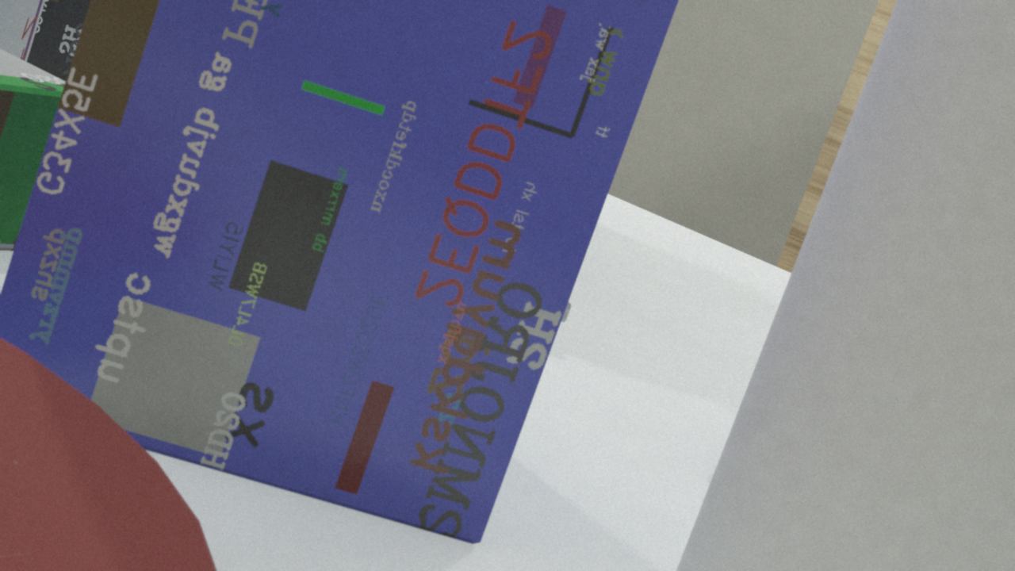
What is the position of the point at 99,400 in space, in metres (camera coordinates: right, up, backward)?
(-0.054, -0.015, -0.281)

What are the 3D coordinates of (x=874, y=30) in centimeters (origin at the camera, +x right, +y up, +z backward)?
(32.0, 22.2, -183.3)

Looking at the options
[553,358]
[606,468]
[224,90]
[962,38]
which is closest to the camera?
[962,38]

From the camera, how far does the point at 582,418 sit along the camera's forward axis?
0.38 meters

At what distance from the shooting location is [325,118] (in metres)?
0.28

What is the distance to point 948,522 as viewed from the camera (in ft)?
0.70

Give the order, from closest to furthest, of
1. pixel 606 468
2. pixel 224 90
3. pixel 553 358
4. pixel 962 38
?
pixel 962 38 < pixel 224 90 < pixel 606 468 < pixel 553 358

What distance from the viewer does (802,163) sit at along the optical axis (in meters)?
3.26

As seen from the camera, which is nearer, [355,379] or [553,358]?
[355,379]

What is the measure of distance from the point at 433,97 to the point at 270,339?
39mm

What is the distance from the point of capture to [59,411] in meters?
0.24

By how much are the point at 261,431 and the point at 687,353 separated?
0.648 feet

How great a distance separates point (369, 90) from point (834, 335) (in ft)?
0.25

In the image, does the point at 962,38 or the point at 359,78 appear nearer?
the point at 962,38

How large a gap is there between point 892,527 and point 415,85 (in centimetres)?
9.3

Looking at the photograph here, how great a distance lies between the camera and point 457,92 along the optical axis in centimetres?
27.6

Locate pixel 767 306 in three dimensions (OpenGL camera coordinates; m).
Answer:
(0.070, -0.006, -0.562)

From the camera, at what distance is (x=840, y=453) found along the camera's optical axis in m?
0.22

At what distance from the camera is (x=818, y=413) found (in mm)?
229

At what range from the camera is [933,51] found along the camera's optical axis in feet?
0.74

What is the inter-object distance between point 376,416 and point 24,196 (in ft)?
0.32

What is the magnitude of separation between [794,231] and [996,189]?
1.67m

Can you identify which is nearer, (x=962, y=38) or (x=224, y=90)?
(x=962, y=38)
